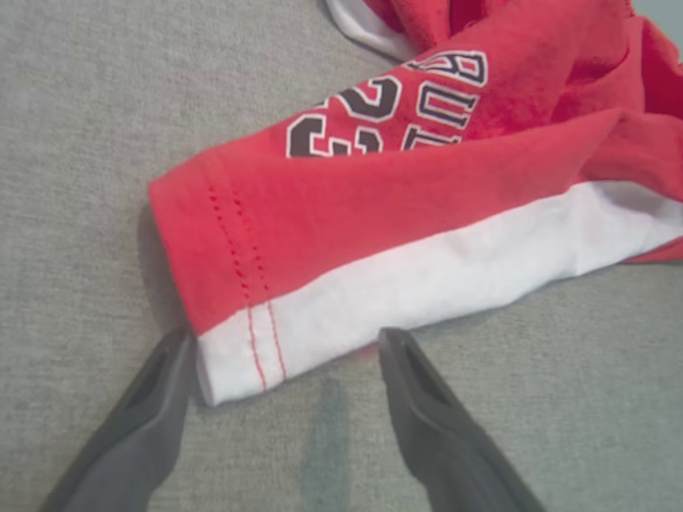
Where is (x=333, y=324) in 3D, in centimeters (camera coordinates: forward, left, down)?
(11.1, 0.2, 1.6)

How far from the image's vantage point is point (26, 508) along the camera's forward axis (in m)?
0.077

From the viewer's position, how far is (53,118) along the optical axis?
108mm

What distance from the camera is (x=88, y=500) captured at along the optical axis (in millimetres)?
61

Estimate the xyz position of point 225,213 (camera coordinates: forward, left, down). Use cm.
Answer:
(9.9, 2.5, -0.9)

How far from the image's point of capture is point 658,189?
203 mm

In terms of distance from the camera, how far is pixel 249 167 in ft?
0.343

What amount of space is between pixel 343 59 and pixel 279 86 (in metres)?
0.038

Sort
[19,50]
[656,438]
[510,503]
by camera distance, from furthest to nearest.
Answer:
[656,438], [19,50], [510,503]

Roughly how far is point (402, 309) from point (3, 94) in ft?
0.364

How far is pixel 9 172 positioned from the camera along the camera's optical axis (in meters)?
0.097

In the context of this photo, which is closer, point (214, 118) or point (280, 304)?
point (280, 304)

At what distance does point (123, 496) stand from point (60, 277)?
52 mm

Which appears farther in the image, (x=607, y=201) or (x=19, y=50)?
(x=607, y=201)

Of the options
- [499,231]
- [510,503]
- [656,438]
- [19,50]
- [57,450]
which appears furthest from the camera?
[656,438]

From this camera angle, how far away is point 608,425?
6.77 inches

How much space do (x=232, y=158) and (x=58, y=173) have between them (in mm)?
41

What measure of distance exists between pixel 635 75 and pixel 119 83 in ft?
0.646

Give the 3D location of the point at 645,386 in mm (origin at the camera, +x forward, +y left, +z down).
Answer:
(192, -118, 51)

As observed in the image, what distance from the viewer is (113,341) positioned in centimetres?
9.6

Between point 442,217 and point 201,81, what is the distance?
0.081m

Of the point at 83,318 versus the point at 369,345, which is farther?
the point at 369,345

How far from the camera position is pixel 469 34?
154 millimetres
